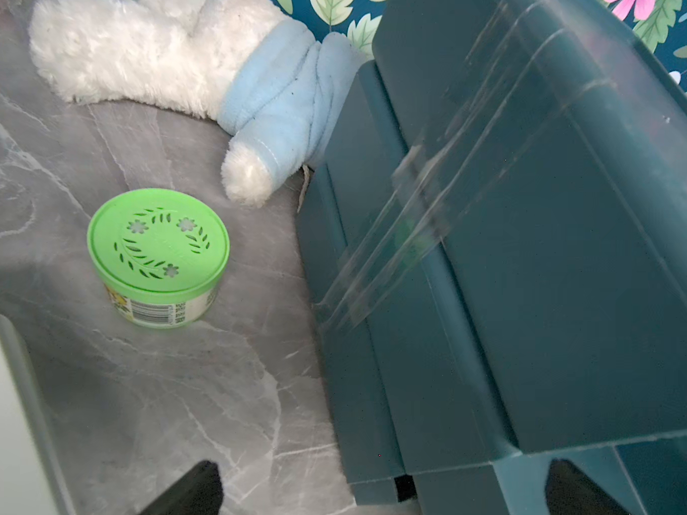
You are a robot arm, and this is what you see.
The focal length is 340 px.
Gripper-view vertical move to the white plush toy at (190, 50)	up
the light blue garment at (287, 92) distance along gripper axis (millimetres)	229
fingertips → the green lid at (156, 232) (millimetres)	185
forward distance from the gripper tips along the approach axis to the white plush toy at (190, 50) (millimetres)	240
the light blue garment at (287, 92) horizontal side vs hand	left
required lateral move for the white plush toy at (190, 50)	left
